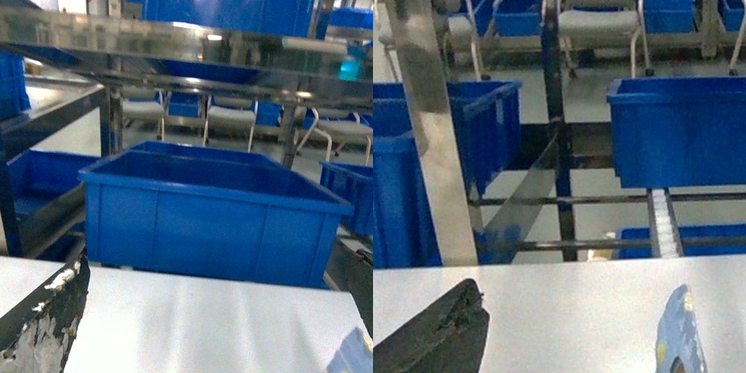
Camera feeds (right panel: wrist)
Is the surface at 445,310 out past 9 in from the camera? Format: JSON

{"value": false}

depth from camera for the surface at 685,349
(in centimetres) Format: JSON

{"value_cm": 26.5}

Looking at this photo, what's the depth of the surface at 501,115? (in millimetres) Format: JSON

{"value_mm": 1143}

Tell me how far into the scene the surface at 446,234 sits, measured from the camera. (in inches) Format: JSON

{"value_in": 23.6}

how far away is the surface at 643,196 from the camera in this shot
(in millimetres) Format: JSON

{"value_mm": 1089}

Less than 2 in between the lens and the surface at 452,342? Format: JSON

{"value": false}

